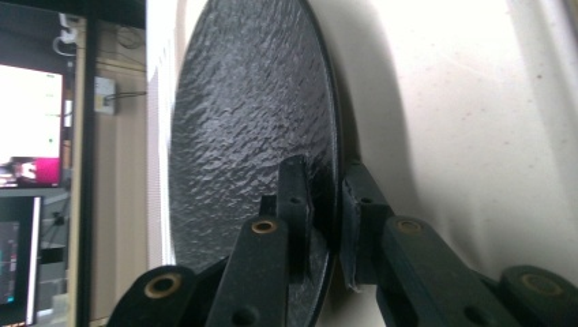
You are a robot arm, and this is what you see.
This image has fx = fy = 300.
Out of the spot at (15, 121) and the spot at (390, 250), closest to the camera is the spot at (390, 250).
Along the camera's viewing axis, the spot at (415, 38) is 91 mm out.
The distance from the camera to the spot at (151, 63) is 469 mm.
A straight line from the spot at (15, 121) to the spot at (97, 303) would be 967 mm long.
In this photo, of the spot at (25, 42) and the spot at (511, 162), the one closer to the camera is the spot at (511, 162).
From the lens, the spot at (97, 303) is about 1199 mm away.
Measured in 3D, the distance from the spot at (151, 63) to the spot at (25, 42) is 1568 mm.
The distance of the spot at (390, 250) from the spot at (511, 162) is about 37 mm.
